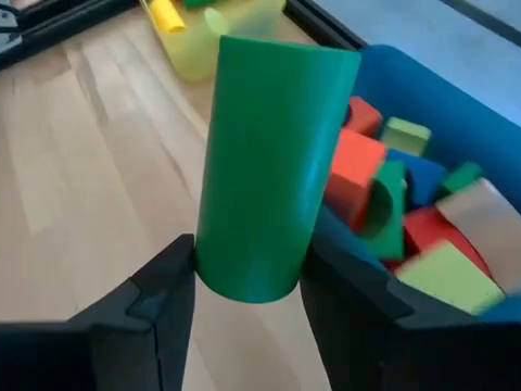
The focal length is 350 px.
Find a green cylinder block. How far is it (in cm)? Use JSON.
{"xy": [283, 82], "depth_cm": 7.1}
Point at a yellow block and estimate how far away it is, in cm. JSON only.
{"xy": [165, 15], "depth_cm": 38.0}
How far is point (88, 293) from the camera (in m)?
0.277
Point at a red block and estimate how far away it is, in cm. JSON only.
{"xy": [429, 228], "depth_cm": 21.7}
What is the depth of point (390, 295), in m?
0.066
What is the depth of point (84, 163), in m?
0.341
